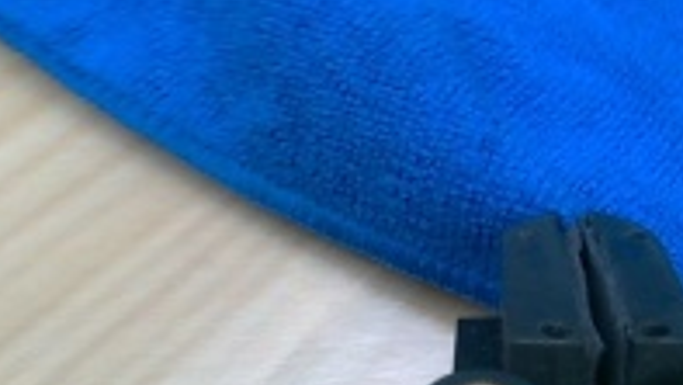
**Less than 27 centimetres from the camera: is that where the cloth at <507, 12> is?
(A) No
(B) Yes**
B

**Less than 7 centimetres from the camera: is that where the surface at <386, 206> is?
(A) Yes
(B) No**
B

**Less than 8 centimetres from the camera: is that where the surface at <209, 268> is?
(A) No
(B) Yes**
A

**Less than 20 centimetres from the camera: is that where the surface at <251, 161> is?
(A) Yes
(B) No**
A

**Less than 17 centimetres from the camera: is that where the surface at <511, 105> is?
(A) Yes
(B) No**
A

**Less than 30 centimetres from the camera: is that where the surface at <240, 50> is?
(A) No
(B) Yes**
B

